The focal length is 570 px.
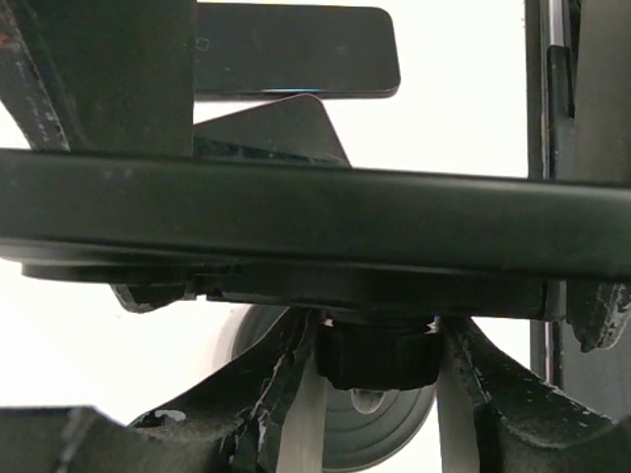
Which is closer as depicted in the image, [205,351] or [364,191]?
[364,191]

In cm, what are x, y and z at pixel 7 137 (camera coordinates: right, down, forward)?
(-17.9, -5.8, 35.9)

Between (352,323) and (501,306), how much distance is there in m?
0.031

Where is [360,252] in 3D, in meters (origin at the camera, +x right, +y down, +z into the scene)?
(0.005, 0.002, 0.060)

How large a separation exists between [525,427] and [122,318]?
28.8 centimetres

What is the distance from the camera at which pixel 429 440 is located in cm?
30.2

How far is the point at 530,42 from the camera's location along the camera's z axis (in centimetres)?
40.1

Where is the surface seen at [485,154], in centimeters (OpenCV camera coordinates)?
(11.3, -5.4, 36.7)

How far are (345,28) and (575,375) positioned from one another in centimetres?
26.8

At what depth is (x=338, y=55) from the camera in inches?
15.00

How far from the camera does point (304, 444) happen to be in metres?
0.095

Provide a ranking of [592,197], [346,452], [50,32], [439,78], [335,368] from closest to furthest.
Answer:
[592,197] → [50,32] → [335,368] → [346,452] → [439,78]

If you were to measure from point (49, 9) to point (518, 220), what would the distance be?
0.065 m

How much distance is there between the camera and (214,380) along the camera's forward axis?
9.3 cm

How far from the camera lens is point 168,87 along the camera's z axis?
11.0 centimetres

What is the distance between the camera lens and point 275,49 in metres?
0.381

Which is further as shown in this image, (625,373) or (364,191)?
(625,373)

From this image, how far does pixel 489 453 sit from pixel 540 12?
0.427 meters

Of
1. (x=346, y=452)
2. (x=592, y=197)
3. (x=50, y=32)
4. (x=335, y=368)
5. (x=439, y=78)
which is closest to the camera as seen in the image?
(x=592, y=197)

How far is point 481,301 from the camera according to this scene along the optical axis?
0.331ft

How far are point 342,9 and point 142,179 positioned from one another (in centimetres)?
36.6

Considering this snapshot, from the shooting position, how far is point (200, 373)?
12.34 inches

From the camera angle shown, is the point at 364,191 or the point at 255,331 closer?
the point at 364,191
